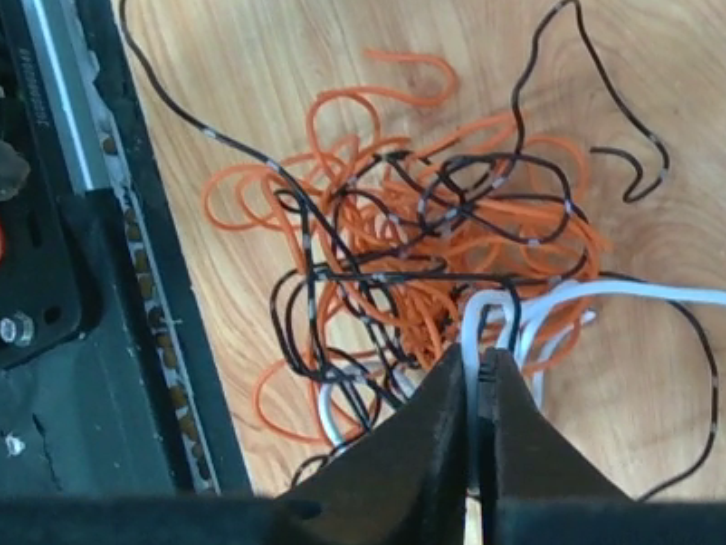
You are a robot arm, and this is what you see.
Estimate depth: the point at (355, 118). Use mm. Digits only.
254
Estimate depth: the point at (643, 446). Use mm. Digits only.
200
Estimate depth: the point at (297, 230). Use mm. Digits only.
264
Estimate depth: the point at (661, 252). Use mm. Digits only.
195
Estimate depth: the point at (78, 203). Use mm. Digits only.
332
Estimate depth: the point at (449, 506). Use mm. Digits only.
85
